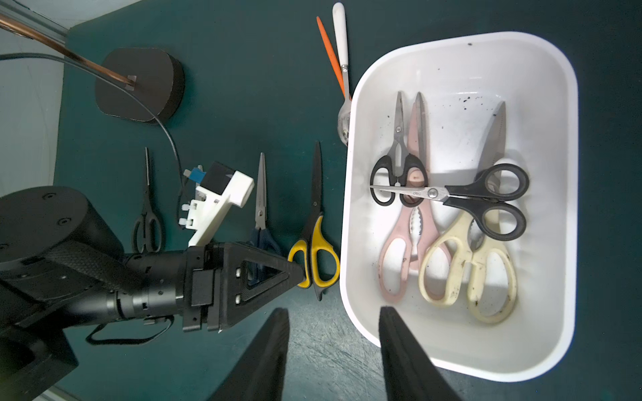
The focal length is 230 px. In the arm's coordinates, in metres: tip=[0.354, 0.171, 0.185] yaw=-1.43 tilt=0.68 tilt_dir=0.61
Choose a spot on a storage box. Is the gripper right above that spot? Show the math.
Storage box: pixel (563, 243)
Spot straight below the gripper: (381, 265)
Offset right in the picture ≈ 0.132 m
Offset up in the picture ≈ 0.030 m
Picture right, in the arm's axes = (cos(yaw), sin(yaw)) = (cos(-1.43), sin(-1.43)) = (0.140, -0.990)
Picture up, in the arm's axes = (-sin(yaw), cos(yaw)) = (0.990, 0.140)
Move = offset right · picture right + offset up · picture up = 0.132 · (0.140, -0.990) + 0.030 · (0.990, 0.140) = (0.048, -0.126) m
Goal = tip + move = (0.354, 0.171) + (0.048, -0.126) = (0.402, 0.045) m
Length of the move = √(0.048² + (-0.126)²) = 0.135 m
Lined up (within 0.02 m)? 0.135 ≥ 0.02, so no
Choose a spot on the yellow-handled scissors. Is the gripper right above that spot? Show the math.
Yellow-handled scissors: pixel (313, 250)
Spot straight below the gripper: (381, 265)
Offset right in the picture ≈ -0.080 m
Offset up in the picture ≈ 0.014 m
Picture right, in the arm's axes = (cos(yaw), sin(yaw)) = (cos(-1.43), sin(-1.43)) = (0.140, -0.990)
Picture up, in the arm's axes = (-sin(yaw), cos(yaw)) = (0.990, 0.140)
Move = offset right · picture right + offset up · picture up = -0.080 · (0.140, -0.990) + 0.014 · (0.990, 0.140) = (0.003, 0.081) m
Goal = tip + move = (0.354, 0.171) + (0.003, 0.081) = (0.357, 0.252) m
Length of the move = √(0.003² + 0.081²) = 0.081 m
Lined up (within 0.02 m)? 0.081 ≥ 0.02, so no
